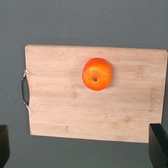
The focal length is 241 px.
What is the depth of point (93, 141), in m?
0.623
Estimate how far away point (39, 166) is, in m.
0.656
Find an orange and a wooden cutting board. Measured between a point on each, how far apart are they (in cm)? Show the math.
Orange: at (97, 74), depth ≈ 50.7 cm
Wooden cutting board: at (96, 114), depth ≈ 59.2 cm
Difference across the image ≈ 11.0 cm
Depth difference = 59.2 − 50.7 = 8.5 cm
Distance = √(difference across the image² + depth difference²) = √(11.0² + 8.5²) = 13.9 cm
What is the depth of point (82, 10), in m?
0.546
